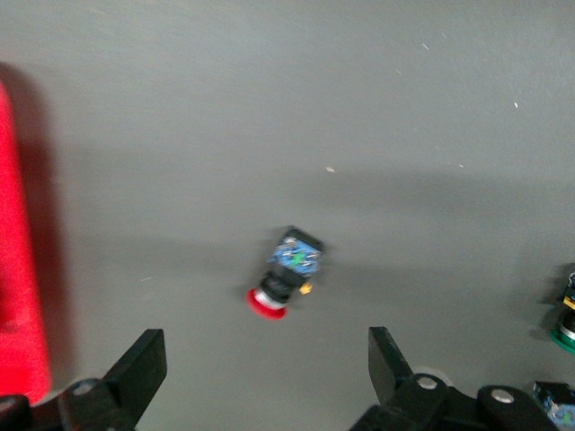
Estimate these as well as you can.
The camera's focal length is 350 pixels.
The actual distance between pixel (29, 223) and pixel (4, 203) is close to 0.043 m.
In terms of distance to the camera, between pixel (29, 223) and pixel (499, 392) the larger belongs to pixel (29, 223).
The z-distance from the camera to the red-capped button @ (286, 269) is 0.289 m.
Looking through the camera, pixel (363, 62) is about 0.261 m away.
Pixel (4, 203) lies at roughly 0.276 m from the camera.
The segment joining pixel (499, 392) and the red-capped button @ (286, 269) has a length of 0.202 m.
Pixel (114, 377) and pixel (480, 15) differ in depth, and the closer of them is pixel (114, 377).
A straight line from pixel (363, 62) to pixel (114, 377) would be 0.252 m long.
